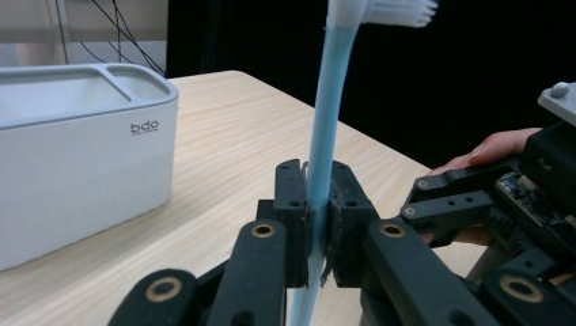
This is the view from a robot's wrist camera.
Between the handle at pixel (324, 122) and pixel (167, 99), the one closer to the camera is the handle at pixel (324, 122).
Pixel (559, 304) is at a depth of 5cm.
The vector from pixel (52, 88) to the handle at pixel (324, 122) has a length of 24cm.
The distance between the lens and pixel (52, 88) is 22cm.
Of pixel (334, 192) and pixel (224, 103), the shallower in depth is pixel (334, 192).
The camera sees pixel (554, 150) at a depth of 14cm.
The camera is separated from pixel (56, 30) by 135cm.
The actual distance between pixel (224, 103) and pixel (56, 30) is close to 137cm.
